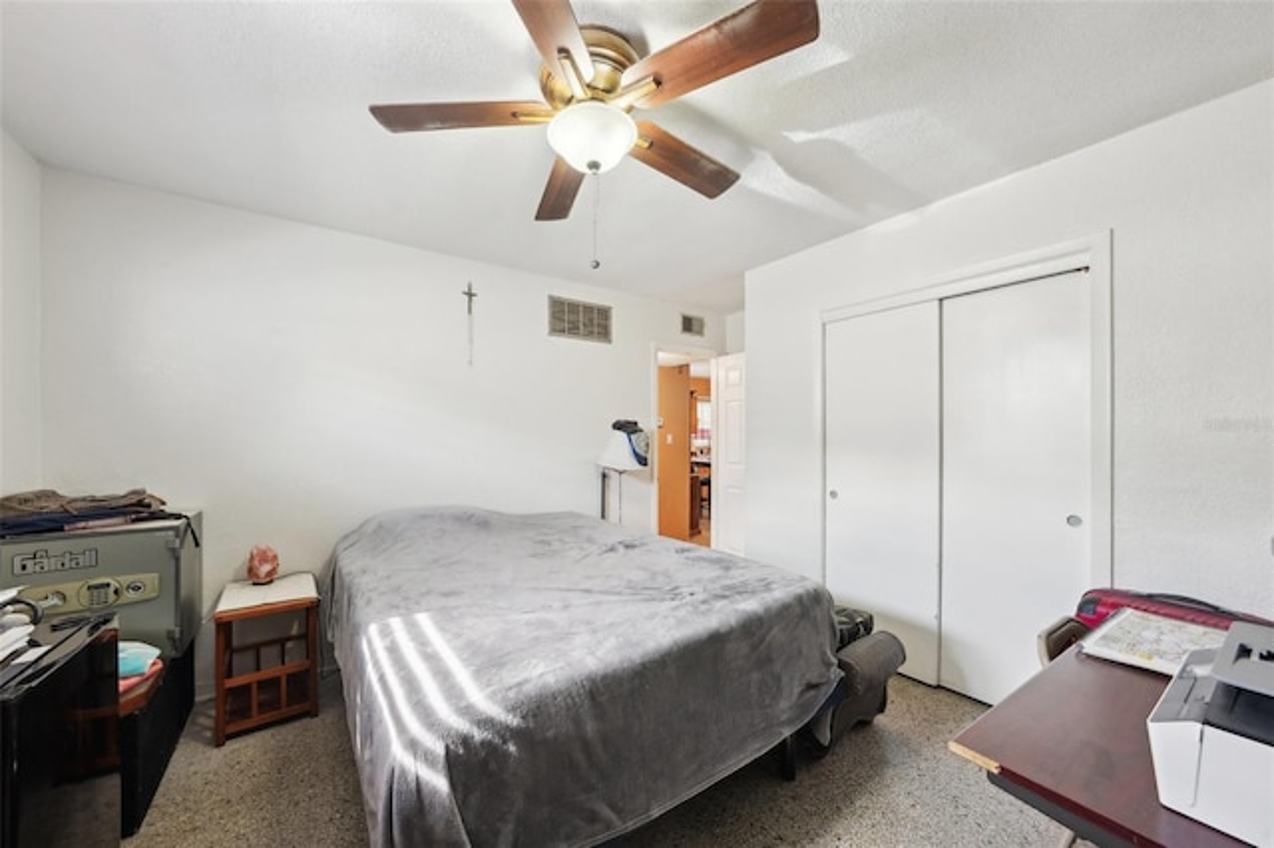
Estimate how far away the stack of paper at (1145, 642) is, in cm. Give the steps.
Endpoints: (1080, 646), (1227, 630)
Real size ≈ 38.6 cm
Apparent size = √((1227 - 1080)² + (646 - 630)²) = 148 px
Focal length ≈ 480 px
Distance from the camera = focal length × real size / apparent size = 480 × 38.6 / 148 = 125.2 cm
